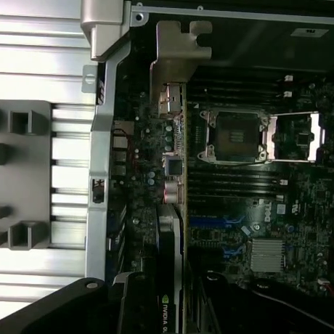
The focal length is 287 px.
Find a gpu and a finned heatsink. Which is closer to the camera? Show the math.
Gpu: pixel (169, 234), depth ≈ 14.3 cm
Finned heatsink: pixel (265, 253), depth ≈ 38.6 cm
Compare the depths: 14.3 < 38.6
Closer: gpu
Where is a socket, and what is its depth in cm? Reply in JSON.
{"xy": [235, 135], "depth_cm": 38.3}
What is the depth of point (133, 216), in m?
0.387
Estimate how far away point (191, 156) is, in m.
0.385
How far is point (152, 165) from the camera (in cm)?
38.5
